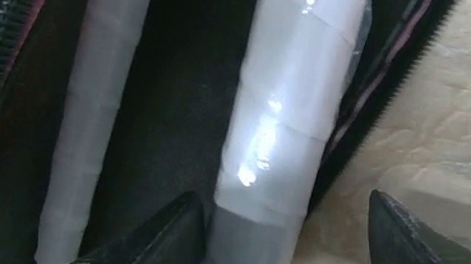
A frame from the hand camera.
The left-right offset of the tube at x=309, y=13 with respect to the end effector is 0.6 cm to the right.
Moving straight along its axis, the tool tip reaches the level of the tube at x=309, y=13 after 2.1 cm.
